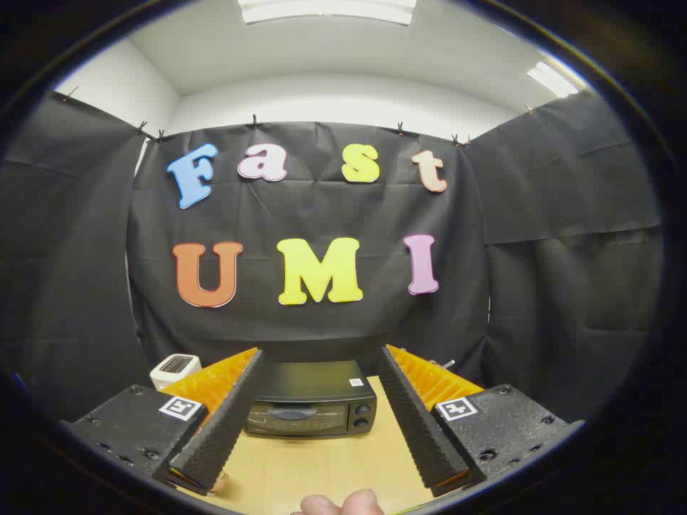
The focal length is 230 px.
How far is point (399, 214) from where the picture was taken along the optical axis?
1.048 m

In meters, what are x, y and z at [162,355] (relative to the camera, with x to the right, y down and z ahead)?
(-0.812, 0.519, 0.705)

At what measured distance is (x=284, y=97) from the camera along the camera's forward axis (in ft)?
3.514

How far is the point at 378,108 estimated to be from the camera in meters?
1.163

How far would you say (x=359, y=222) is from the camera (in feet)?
3.338

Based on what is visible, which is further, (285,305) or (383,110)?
(383,110)

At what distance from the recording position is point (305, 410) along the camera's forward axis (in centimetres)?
36.7

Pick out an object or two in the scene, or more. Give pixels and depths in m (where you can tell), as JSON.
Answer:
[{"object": "small white toaster", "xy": [175, 368], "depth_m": 0.471}, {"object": "black toaster oven", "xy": [309, 408], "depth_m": 0.381}, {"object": "light wooden table", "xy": [318, 465]}]

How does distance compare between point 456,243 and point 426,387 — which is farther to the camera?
point 456,243

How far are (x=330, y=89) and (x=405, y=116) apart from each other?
0.540m

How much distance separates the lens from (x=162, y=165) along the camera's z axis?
837 millimetres

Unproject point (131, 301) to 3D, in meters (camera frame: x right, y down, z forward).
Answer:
(-0.953, 0.228, 0.682)

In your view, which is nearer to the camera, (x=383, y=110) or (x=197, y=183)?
(x=197, y=183)

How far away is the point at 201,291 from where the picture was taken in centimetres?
81.0

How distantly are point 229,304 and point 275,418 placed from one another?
59.3 cm

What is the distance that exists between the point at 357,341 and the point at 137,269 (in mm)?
1063

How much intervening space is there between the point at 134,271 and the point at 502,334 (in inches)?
71.15

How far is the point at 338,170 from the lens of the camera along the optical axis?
1.032 m
